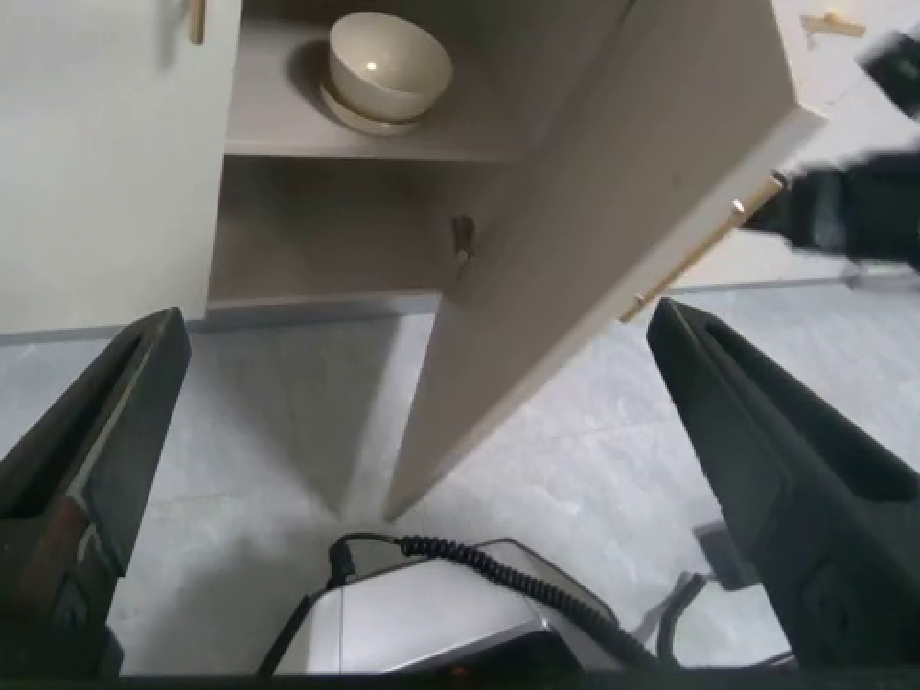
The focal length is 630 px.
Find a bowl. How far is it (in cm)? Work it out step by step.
Pixel: (391, 68)
Endpoints: (330, 67), (451, 67)
Size in pixels = 451 - 330 = 121 px
Physical size ~ 14.4 cm
Distance from the camera = focal length * physical size / size in pixels = 630 * 14.4 / 121 = 75.0 cm
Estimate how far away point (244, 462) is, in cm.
91.2
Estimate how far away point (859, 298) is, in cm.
156.9
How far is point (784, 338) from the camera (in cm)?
142.4
